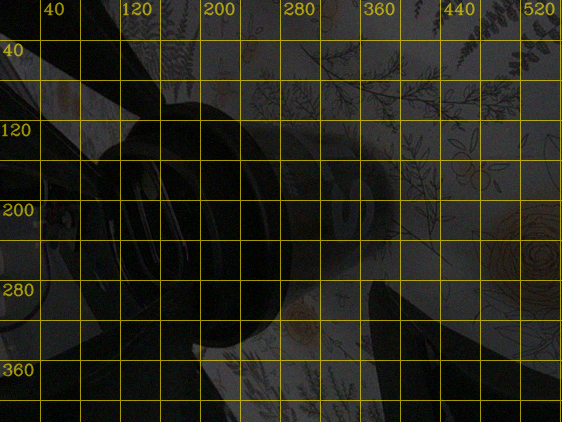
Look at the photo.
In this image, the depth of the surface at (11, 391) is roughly 6.3 centimetres.
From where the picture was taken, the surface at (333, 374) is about 25.5 centimetres away.
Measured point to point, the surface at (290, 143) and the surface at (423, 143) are 6.8 centimetres apart.
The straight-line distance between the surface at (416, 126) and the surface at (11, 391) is 18.2 centimetres.
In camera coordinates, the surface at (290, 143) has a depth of 16.8 centimetres.
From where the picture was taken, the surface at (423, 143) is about 20.2 centimetres away.
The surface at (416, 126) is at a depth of 20.4 centimetres.
